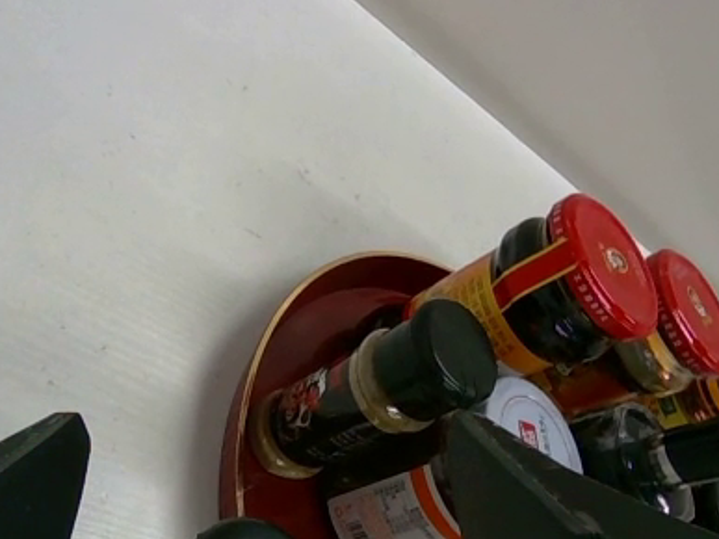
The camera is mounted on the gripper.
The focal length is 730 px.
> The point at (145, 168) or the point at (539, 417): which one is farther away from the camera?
point at (145, 168)
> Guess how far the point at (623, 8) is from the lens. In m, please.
0.615
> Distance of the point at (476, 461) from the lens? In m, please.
0.128
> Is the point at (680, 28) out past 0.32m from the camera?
yep
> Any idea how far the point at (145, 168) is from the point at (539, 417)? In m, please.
0.209
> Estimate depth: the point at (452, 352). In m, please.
0.251
